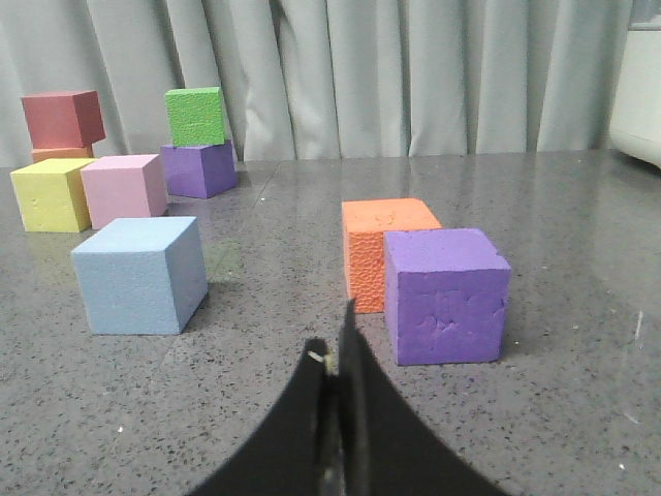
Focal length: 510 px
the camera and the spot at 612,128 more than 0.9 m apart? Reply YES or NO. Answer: NO
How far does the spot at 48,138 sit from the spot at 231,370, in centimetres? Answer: 45.4 cm
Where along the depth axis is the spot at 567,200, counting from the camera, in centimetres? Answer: 54.0 cm
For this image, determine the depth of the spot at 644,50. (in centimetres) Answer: 59.4 cm
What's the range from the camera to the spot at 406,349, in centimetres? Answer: 28.1 cm
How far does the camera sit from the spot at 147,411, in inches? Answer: 10.2 in
